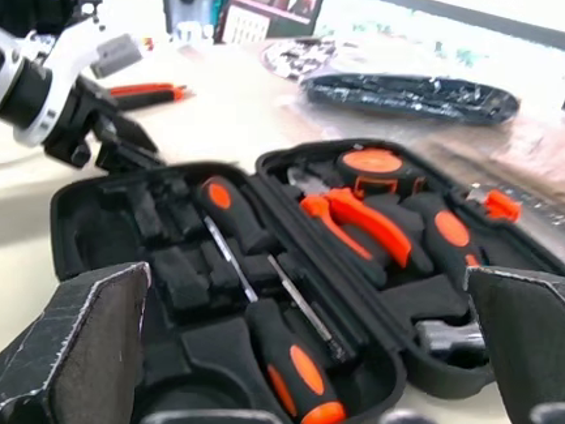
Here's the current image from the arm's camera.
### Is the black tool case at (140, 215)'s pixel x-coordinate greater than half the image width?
No

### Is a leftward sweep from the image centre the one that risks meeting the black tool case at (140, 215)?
Yes

